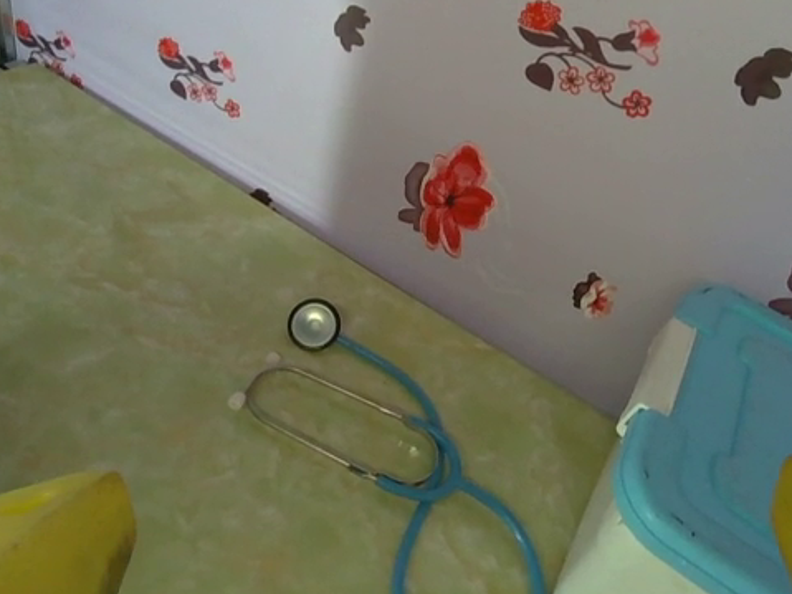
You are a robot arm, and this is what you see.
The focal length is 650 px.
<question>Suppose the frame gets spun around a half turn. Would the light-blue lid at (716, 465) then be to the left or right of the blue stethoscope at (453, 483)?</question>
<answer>left</answer>
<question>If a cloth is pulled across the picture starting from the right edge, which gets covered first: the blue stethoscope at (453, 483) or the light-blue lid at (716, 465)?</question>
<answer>the light-blue lid</answer>
